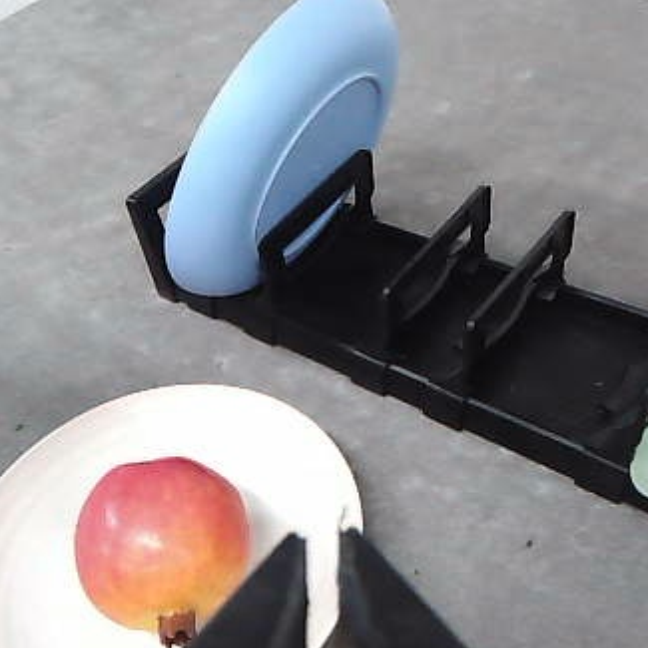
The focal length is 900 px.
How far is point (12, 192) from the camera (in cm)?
70.8
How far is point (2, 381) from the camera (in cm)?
56.0
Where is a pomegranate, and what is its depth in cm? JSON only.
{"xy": [160, 539], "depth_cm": 38.0}
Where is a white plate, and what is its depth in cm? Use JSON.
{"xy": [34, 599], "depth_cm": 43.9}
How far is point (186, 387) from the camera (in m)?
0.51
